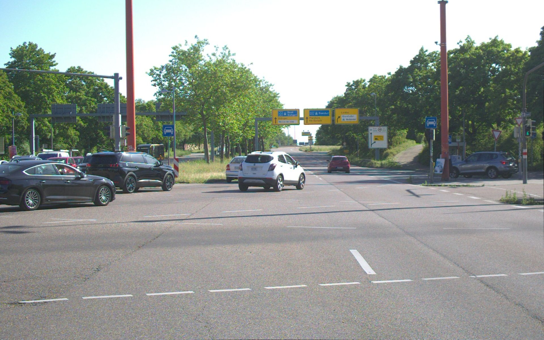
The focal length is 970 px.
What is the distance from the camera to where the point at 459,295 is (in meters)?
10.8

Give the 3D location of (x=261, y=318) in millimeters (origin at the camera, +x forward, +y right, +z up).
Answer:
(9397, -84, -1459)

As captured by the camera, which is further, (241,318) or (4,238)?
(4,238)

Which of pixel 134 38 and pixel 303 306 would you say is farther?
pixel 134 38

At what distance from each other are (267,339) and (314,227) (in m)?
11.9

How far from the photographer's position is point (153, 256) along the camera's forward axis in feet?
48.0

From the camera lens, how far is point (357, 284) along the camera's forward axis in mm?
11743

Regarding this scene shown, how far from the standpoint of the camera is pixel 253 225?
20.6 metres

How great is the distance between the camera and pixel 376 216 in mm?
23487

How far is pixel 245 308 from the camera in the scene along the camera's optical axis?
10.0 m

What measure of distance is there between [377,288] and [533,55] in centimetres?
6359

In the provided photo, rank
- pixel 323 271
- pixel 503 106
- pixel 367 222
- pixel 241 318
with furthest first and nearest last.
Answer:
pixel 503 106 → pixel 367 222 → pixel 323 271 → pixel 241 318

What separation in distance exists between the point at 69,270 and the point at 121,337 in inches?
187

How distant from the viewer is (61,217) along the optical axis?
76.4ft

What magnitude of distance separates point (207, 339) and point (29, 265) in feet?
19.2

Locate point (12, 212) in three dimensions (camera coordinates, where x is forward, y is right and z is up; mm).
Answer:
(25765, -6835, -1196)

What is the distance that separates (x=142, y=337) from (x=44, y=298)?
2614 mm

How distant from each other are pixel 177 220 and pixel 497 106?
186 feet

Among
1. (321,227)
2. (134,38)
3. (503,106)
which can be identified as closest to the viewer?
(321,227)

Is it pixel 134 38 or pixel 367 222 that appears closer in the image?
pixel 367 222

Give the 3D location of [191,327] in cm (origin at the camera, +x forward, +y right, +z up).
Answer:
(890, -72, -146)

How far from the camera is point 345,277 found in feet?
40.5

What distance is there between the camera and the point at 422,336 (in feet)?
27.3
